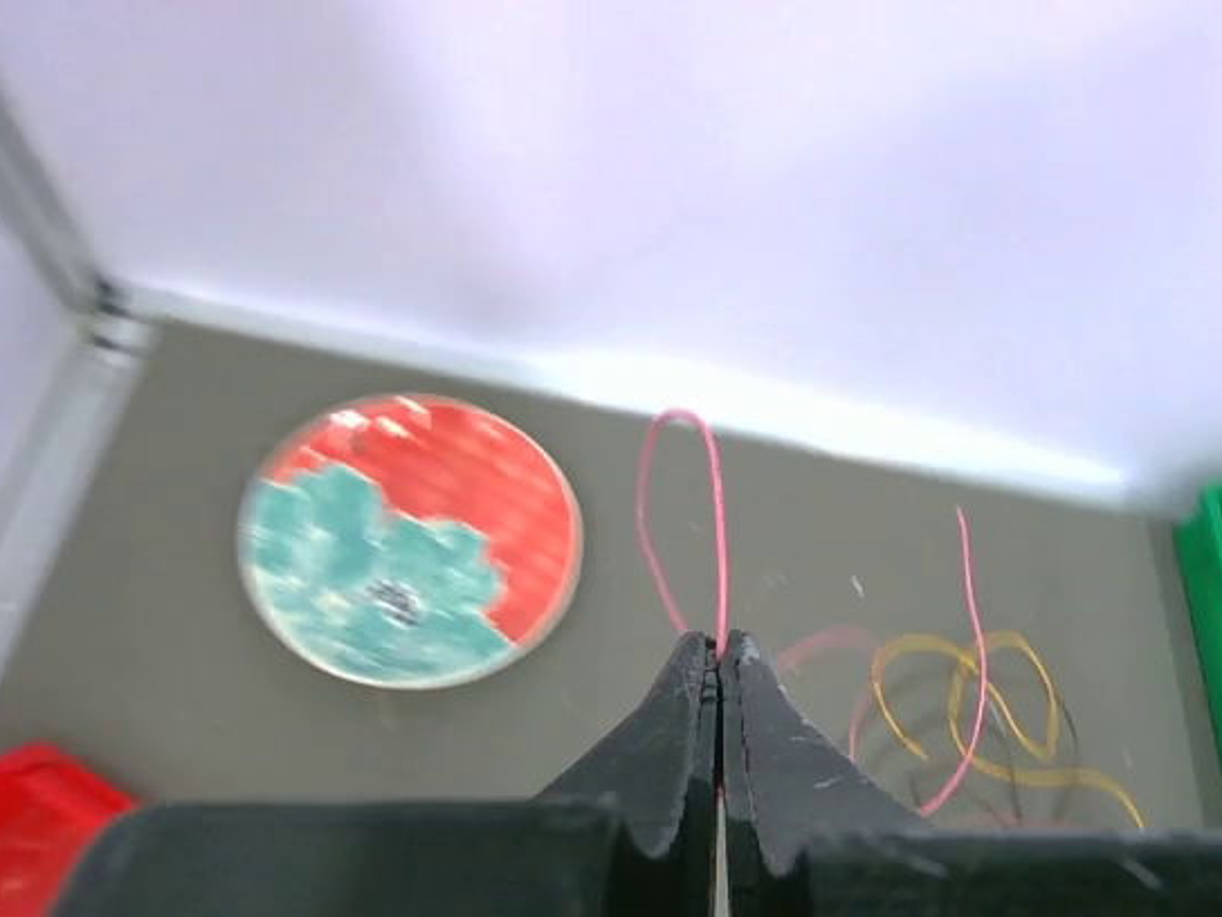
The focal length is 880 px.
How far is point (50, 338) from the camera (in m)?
0.63
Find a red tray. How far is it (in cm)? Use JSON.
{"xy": [48, 807], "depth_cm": 47.1}
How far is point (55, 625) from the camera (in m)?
0.55
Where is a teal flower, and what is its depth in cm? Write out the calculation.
Position in the image: (378, 594)
Edges: (244, 521), (503, 651)
Size in the image = √((503 − 244)² + (651 − 521)²) = 290 px
Actual size ≈ 19.4 cm
Distance = focal length × actual size ÷ size in the image = 880 × 19.4 ÷ 290 = 58.9 cm
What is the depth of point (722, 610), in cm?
66.5
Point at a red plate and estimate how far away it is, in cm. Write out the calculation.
Position in the image: (407, 545)
Edges: (239, 541), (580, 541)
Size in the image = 580 − 239 = 341 px
Actual size ≈ 22.5 cm
Distance = focal length × actual size ÷ size in the image = 880 × 22.5 ÷ 341 = 58.1 cm
